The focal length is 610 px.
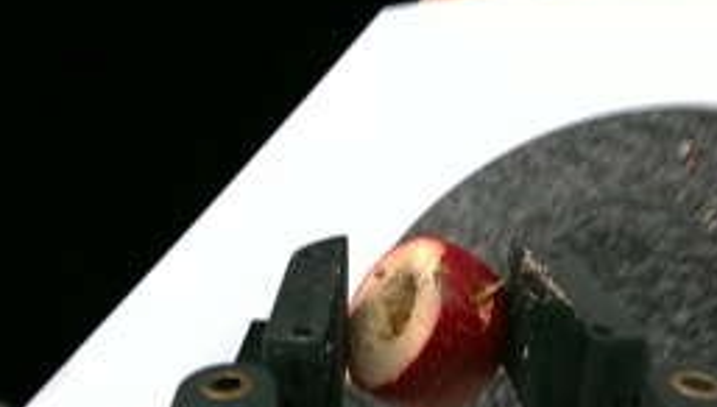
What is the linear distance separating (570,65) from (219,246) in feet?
1.000

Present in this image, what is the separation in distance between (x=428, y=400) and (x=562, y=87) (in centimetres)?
29.9

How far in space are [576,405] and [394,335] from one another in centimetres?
2.7

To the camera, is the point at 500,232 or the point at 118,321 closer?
the point at 500,232

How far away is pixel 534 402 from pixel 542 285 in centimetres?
1.7

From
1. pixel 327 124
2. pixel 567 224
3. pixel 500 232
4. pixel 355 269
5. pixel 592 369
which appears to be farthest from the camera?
pixel 327 124

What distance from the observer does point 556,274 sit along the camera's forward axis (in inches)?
3.30

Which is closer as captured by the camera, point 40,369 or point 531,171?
point 531,171

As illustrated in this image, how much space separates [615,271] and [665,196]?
37 mm

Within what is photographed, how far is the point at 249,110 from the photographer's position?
3.904ft

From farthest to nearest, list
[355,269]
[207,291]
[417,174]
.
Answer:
[207,291] → [417,174] → [355,269]

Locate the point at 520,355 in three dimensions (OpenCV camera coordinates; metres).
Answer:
(0.025, 0.023, 0.089)

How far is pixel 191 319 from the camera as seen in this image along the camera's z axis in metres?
0.451

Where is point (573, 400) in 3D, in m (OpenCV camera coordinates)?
(0.027, 0.024, 0.073)

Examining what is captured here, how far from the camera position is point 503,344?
9.3 cm

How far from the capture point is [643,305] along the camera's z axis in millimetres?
210

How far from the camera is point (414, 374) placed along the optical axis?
0.086 m

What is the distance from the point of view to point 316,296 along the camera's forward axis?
8.1 centimetres

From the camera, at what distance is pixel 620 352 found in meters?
0.069

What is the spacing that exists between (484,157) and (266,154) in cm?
28.2

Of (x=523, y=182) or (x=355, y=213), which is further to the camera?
(x=355, y=213)

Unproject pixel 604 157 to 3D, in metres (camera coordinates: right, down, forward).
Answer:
(0.107, -0.020, 0.262)

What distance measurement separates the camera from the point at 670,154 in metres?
0.240
